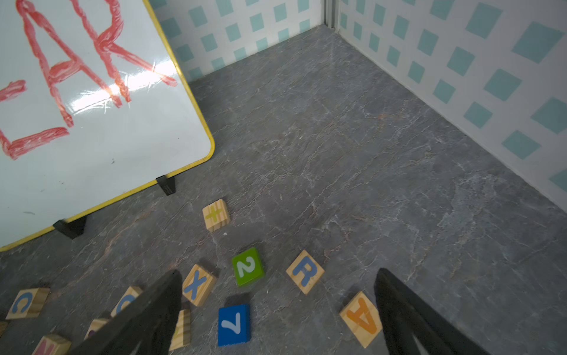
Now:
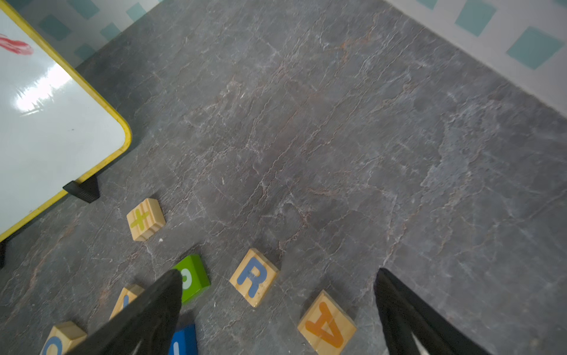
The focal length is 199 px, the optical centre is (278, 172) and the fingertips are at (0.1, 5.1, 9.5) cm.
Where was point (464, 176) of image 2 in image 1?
[470, 224]
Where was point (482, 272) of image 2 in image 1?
[484, 297]
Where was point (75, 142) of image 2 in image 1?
[175, 147]
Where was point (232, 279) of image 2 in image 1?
[288, 270]
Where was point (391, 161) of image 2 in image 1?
[415, 204]
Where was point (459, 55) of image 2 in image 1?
[466, 139]
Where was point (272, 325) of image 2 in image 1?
[315, 314]
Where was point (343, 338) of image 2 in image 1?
[377, 327]
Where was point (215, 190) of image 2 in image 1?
[273, 202]
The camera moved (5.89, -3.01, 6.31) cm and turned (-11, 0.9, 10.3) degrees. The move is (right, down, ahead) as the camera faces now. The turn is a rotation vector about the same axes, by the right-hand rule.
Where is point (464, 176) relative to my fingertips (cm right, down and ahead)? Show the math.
Match in image 1: (470, 224)
Lens distortion: small, but non-square pixels can throw off triangulation
Estimated depth: about 16.0 cm
Right of the camera = (x - centre x) * depth / focal length = (464 - 278) * 16.0 / 199 = 15.0 cm
Down from the camera = (y - centre y) * depth / focal length = (176 - 172) * 16.0 / 199 = 0.3 cm
Offset = (right, down, depth) - fingertips = (15.0, 0.3, 16.0) - (0.1, 5.1, 9.5) = (14.9, -4.8, 6.5) cm
Between the fingers? no
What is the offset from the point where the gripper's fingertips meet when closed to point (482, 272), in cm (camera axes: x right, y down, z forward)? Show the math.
Match in image 1: (484, 297)
Lens distortion: small
Without the rotation = (484, 297) rotated by (11, -0.9, -10.3) degrees = (476, 214)
Disparity in y = 214 - 272 = -58 px
Pixels from centre = 214 - 172 = 42 px
Depth = (focal length * move down - pixels from centre * move ahead) / disparity = (199 * (-3.01) - 42 * 6.31) / (-58) = (-598.99 - 265.02) / (-58) = -864.01 / (-58) = 14.9 cm
Right of the camera: about 15.3 cm
Down from the camera: about 7.1 cm
Offset = (right, down, depth) - fingertips = (15.3, 7.1, 14.9) - (0.1, 5.1, 9.5) = (15.2, 2.0, 5.4) cm
Between the fingers? no
